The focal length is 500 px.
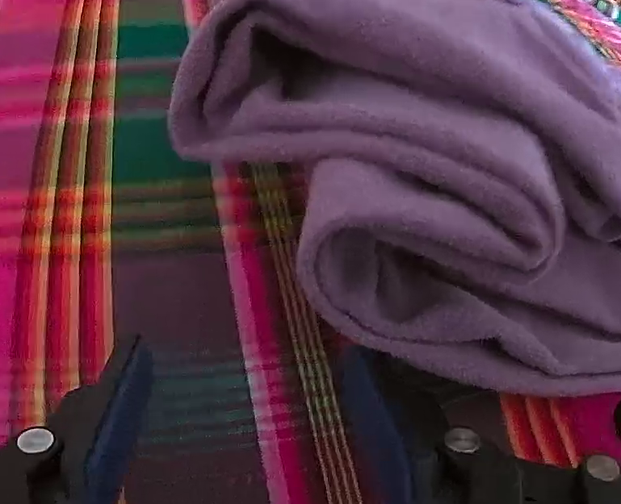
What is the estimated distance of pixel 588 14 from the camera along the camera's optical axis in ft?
1.34

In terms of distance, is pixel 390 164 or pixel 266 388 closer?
pixel 390 164

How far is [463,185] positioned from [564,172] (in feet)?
0.18

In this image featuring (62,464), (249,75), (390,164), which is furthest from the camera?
(249,75)

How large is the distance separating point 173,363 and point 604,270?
0.16 meters

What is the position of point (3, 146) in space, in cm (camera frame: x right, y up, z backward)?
(-12.0, 4.1, -16.5)

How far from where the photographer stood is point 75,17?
22.4cm

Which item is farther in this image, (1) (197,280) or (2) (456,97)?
(1) (197,280)

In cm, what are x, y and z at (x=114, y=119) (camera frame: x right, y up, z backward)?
(-7.9, 5.4, -18.6)

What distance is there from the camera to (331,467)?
0.13 m

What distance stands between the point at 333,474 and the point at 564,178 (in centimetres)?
11.2

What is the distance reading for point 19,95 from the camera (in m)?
0.18

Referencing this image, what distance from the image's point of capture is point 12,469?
65 millimetres

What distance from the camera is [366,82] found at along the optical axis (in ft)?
0.42

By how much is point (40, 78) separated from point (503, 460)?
0.740 feet

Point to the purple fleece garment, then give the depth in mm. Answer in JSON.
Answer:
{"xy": [456, 165], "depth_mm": 109}

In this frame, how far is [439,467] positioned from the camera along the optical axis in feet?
0.26

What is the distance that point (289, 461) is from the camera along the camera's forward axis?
0.13 metres
